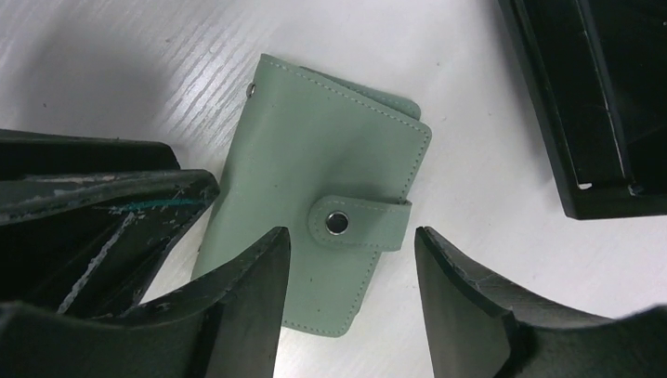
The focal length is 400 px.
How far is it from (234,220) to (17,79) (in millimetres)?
100

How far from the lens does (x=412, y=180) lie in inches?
6.81

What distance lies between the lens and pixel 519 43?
151mm

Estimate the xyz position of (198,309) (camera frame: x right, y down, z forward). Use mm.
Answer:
(-25, 22, 75)

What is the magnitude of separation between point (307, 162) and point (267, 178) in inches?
0.71

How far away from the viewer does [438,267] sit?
4.23 inches

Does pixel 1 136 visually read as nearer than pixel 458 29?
Yes

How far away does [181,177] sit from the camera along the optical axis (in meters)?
0.138

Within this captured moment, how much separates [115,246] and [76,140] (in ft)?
0.124

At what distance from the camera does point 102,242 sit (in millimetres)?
120

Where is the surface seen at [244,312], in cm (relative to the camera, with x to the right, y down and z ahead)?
(-2.0, 2.7, 9.0)

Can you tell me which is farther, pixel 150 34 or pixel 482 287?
pixel 150 34

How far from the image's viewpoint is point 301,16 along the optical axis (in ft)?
0.555

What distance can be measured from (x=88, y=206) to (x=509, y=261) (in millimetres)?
179

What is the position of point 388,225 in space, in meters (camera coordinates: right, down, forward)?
(0.024, 0.016, 0.174)

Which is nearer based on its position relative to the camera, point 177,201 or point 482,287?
point 482,287

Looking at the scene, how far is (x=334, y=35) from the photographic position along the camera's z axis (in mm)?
172

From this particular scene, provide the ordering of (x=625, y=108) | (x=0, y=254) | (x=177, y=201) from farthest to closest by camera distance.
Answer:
(x=625, y=108), (x=177, y=201), (x=0, y=254)

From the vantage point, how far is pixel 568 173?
15.9 centimetres

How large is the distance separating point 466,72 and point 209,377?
16.1 centimetres

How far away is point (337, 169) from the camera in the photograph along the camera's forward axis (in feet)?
0.557

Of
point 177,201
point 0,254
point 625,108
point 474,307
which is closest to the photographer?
point 474,307

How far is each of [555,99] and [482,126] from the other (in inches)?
1.46
